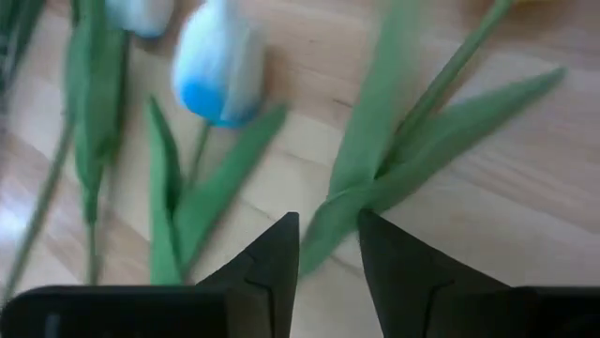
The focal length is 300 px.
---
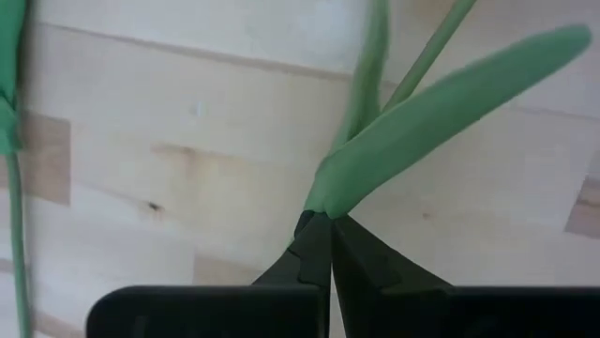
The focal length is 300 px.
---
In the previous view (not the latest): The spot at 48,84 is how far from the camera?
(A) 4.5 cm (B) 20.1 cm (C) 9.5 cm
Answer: B
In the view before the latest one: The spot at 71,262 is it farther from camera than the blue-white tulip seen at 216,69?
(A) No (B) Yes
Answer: B
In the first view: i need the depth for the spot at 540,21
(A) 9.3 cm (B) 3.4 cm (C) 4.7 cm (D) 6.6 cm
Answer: A
